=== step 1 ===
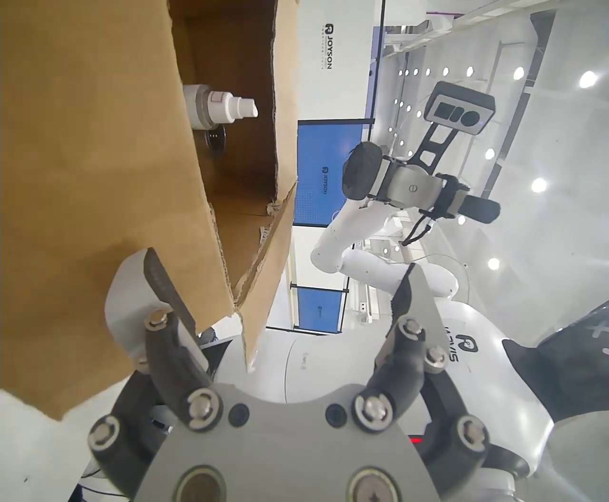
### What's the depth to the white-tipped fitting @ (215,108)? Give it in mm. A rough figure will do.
233

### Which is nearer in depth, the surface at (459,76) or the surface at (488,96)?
surface at (488,96)

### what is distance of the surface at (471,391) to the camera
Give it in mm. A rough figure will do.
312

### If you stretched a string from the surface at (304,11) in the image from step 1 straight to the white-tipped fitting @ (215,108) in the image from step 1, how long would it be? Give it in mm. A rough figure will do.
2872

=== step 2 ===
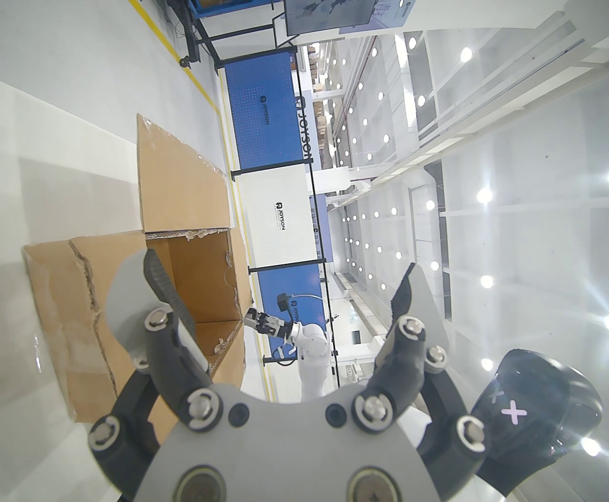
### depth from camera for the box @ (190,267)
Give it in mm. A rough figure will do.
543

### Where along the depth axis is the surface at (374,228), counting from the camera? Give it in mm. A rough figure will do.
7034

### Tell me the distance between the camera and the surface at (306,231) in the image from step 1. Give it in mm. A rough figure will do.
3788

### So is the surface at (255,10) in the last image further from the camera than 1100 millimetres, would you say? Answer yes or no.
yes

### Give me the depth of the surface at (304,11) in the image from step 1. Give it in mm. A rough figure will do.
2059

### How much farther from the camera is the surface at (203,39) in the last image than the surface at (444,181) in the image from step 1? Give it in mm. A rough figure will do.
2032

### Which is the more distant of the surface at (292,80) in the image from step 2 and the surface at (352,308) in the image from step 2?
surface at (352,308) in the image from step 2

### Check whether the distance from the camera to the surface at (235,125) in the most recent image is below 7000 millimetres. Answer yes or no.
yes

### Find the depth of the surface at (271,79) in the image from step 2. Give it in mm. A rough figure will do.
2897

